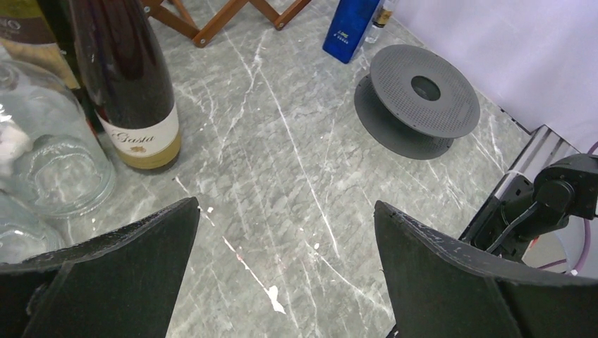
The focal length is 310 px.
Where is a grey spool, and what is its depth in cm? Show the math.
Position in the image: (424, 91)
Edges: (369, 77), (468, 133)
Span in the image = sqrt((468 - 369)^2 + (133 - 77)^2) = 114 px
Actual span ≈ 17.7 cm
Depth = focal length * actual span / span in the image = 310 * 17.7 / 114 = 48.1 cm
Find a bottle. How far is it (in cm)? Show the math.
Position in the image: (125, 75)
Edges: (89, 93), (167, 69)
Span in the image = sqrt((167 - 89)^2 + (93 - 69)^2) = 82 px
Actual span ≈ 6.8 cm
Depth = focal length * actual span / span in the image = 310 * 6.8 / 82 = 25.7 cm
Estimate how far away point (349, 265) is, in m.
0.391
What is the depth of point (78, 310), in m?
0.068
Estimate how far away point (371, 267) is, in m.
0.397
